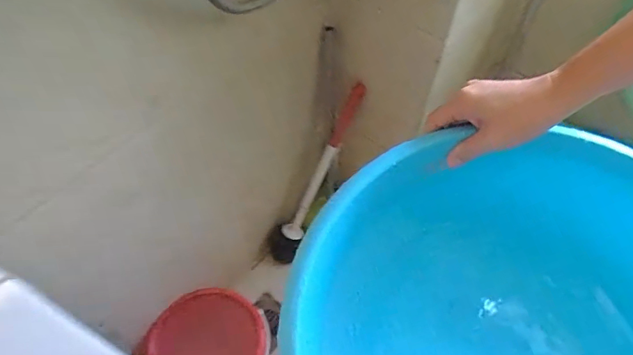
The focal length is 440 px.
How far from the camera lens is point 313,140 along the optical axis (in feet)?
3.30

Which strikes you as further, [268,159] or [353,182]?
[268,159]

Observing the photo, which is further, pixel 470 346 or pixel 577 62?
pixel 470 346

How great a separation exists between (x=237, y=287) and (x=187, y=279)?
0.20 meters

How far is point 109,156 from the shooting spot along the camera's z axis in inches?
21.77

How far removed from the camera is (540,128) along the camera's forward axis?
15.58 inches

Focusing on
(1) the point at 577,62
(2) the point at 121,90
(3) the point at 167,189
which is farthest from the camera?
(3) the point at 167,189

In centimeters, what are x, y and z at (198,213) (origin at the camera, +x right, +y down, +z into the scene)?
(-21.9, 6.7, 82.1)

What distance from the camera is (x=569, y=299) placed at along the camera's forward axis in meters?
0.45

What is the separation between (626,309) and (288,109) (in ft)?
2.18

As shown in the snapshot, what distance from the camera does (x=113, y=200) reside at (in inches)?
23.02

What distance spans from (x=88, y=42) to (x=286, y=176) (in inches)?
23.83

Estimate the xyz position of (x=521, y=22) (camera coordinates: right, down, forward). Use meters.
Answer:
(0.408, -0.309, 0.882)

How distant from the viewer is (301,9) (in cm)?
75.2

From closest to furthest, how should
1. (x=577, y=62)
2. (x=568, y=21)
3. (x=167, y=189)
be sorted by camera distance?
1. (x=577, y=62)
2. (x=167, y=189)
3. (x=568, y=21)

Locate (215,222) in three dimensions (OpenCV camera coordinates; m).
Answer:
(-0.205, 0.091, 0.895)

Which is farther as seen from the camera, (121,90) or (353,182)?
(121,90)

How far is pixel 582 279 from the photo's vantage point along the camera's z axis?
45.5 centimetres

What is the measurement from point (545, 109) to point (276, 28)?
0.51 metres

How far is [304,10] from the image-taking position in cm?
75.6

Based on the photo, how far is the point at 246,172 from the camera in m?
0.91

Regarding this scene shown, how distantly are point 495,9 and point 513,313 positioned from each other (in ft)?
1.95

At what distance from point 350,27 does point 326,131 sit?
25.0 cm
